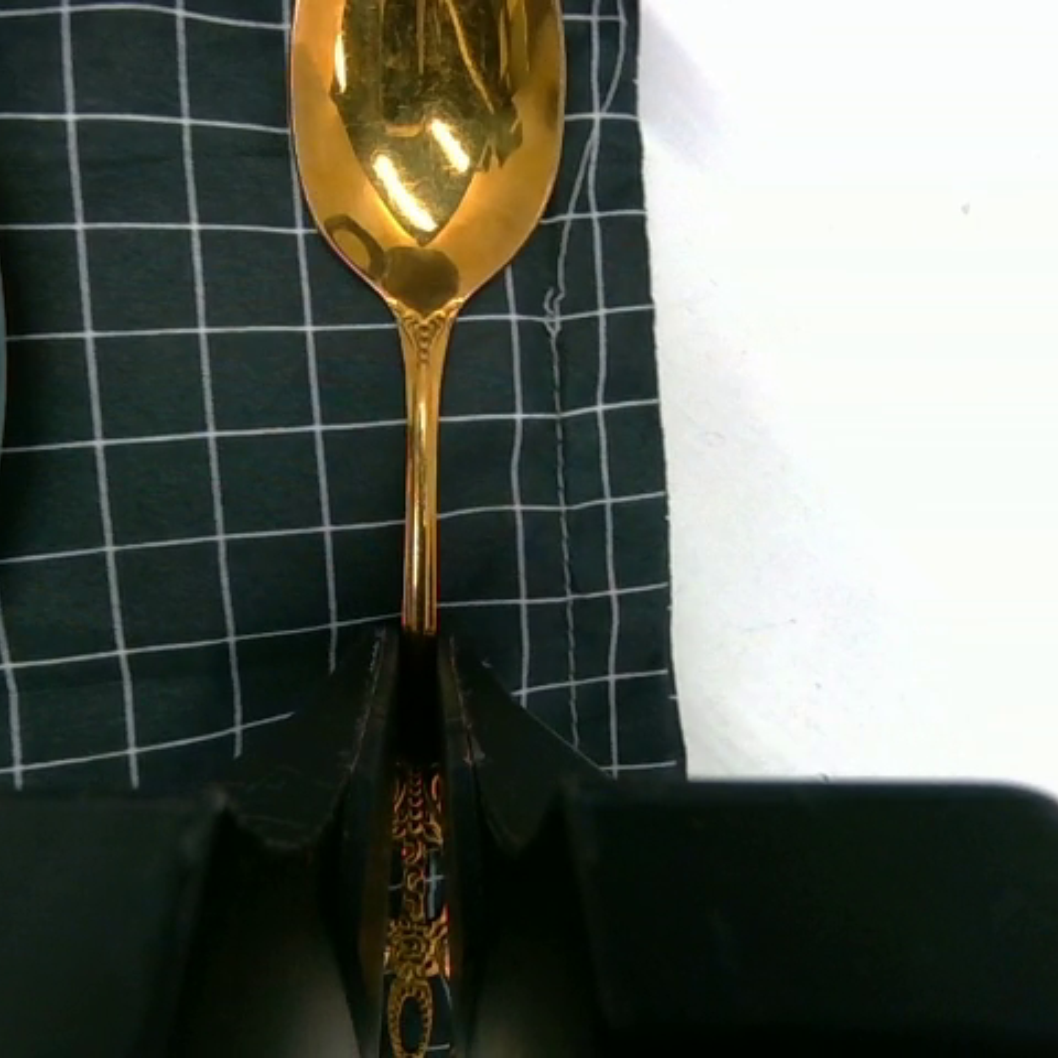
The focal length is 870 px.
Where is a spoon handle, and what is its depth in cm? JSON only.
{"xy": [426, 331], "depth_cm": 13.7}
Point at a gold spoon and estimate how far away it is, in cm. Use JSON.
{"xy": [426, 100], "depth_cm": 12.5}
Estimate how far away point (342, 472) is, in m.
0.141
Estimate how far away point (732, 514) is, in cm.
16.1
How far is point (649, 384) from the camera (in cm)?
15.2
